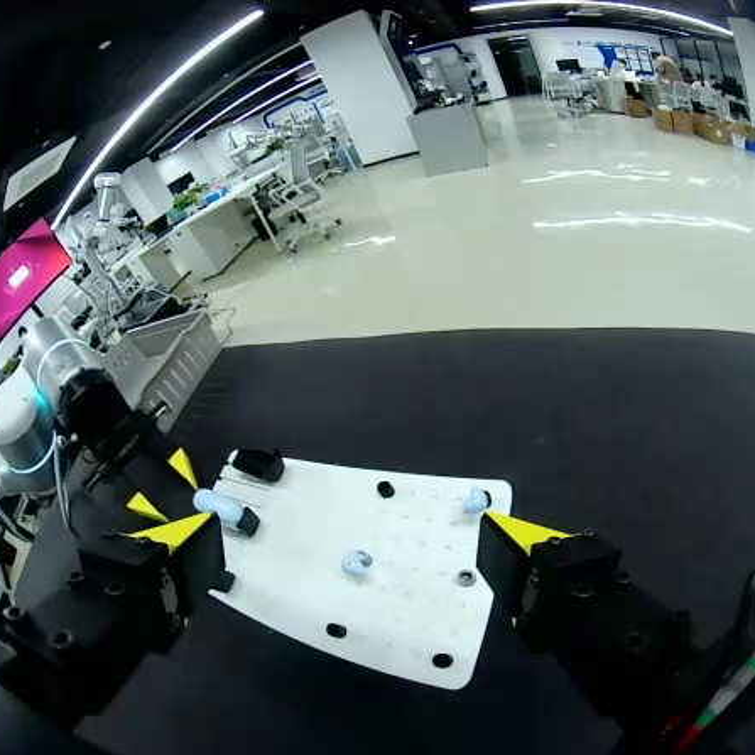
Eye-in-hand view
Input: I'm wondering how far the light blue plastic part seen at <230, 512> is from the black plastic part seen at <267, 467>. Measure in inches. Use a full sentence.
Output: The distance from the black plastic part seen at <267, 467> to the light blue plastic part seen at <230, 512> is 2.3 inches.
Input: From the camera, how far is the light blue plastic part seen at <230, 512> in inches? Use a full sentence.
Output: Seen from the camera, the light blue plastic part seen at <230, 512> lies at a depth of 11.1 inches.
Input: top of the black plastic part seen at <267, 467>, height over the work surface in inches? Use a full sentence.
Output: The top of the black plastic part seen at <267, 467> is 1.3 inches above the work surface.
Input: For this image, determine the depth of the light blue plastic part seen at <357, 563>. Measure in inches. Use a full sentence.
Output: From the lens, the light blue plastic part seen at <357, 563> is about 9.6 inches away.
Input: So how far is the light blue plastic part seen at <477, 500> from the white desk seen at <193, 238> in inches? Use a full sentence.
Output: The estimated distance from the white desk seen at <193, 238> to the light blue plastic part seen at <477, 500> is 160.5 inches.
